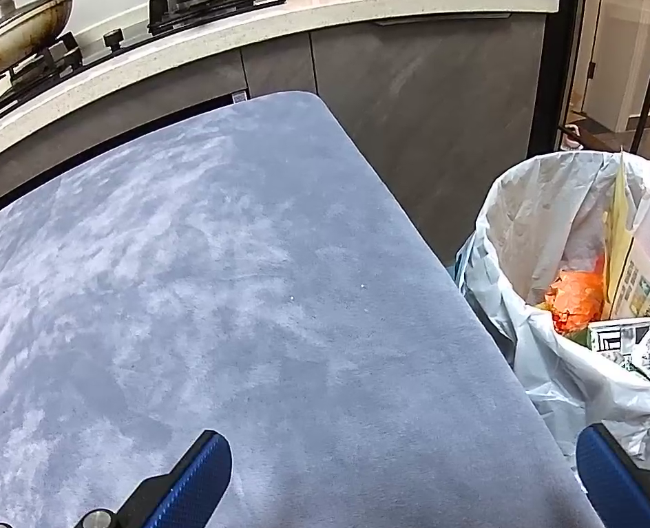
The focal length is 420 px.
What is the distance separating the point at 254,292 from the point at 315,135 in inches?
7.63

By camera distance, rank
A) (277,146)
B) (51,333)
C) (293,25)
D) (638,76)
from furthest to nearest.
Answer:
(638,76) > (293,25) > (277,146) > (51,333)

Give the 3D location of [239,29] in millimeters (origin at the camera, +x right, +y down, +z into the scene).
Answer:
(-150, -375, 600)

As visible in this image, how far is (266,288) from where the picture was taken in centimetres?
24.9

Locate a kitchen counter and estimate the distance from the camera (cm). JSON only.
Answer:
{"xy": [331, 7], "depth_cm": 61.4}

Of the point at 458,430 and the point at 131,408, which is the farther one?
the point at 131,408

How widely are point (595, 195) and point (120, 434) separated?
0.401 metres

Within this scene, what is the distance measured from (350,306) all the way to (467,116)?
75.6 cm

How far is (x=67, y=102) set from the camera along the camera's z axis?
1.885ft

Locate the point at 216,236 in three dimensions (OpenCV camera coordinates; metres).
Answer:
(-0.077, -0.020, 0.295)

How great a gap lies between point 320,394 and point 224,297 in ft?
0.298

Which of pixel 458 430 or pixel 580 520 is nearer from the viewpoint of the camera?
pixel 580 520

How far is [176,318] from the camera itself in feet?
0.802

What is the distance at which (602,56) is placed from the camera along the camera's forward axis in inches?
64.32

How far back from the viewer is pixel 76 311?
0.884 ft

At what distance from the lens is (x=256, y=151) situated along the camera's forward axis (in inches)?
14.85

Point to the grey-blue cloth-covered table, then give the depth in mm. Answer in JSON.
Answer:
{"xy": [180, 299], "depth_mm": 256}

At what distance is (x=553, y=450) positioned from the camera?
5.91 inches

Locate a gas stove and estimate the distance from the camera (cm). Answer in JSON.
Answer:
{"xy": [202, 6], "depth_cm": 75.8}

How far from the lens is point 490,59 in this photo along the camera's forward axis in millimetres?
756
